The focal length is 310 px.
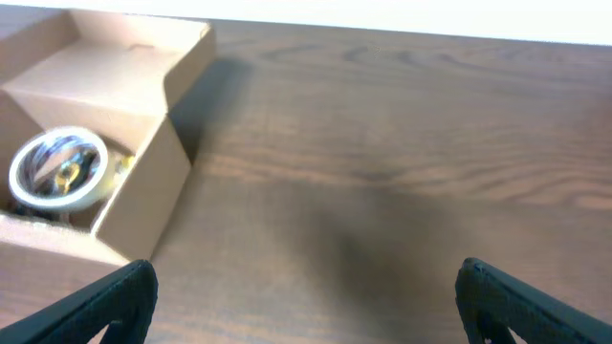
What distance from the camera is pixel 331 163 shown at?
40.0cm

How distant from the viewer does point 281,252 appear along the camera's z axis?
33.6cm

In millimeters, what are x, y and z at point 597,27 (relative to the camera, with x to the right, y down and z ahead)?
(509, -248, 534)

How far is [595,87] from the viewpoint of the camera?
0.491 m

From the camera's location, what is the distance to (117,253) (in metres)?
0.273

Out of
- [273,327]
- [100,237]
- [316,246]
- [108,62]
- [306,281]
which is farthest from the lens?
[108,62]

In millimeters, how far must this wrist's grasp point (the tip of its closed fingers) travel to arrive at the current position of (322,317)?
234

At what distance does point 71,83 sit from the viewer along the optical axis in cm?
33.6

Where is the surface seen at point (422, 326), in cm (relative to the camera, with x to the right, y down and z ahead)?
(11.5, 15.1, 29.8)

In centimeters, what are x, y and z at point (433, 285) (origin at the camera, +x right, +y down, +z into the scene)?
(13.5, 11.9, 32.0)

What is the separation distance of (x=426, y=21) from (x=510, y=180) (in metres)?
0.328

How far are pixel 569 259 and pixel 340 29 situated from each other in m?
0.479

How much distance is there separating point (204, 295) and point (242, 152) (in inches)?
7.06

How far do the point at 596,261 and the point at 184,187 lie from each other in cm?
47.3

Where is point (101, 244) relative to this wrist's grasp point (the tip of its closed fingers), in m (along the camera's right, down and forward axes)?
(-0.164, 0.025, 0.156)

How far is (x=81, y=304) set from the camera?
0.066 metres

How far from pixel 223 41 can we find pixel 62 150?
307 mm

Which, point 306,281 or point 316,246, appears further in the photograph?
point 316,246

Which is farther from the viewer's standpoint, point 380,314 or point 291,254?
point 291,254

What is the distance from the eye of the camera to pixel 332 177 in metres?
0.389

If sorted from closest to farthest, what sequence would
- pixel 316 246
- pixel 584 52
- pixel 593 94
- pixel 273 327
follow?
pixel 273 327 < pixel 316 246 < pixel 593 94 < pixel 584 52

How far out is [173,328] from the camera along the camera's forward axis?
0.293 m

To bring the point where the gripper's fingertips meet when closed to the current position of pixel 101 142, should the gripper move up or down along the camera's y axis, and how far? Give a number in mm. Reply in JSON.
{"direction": "up", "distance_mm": 65}

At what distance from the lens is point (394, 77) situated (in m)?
0.494

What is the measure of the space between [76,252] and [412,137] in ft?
1.369

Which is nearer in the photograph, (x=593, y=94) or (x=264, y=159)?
(x=264, y=159)

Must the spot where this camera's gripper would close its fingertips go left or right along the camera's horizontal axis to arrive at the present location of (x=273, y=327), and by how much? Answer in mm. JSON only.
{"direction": "left", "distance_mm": 28}
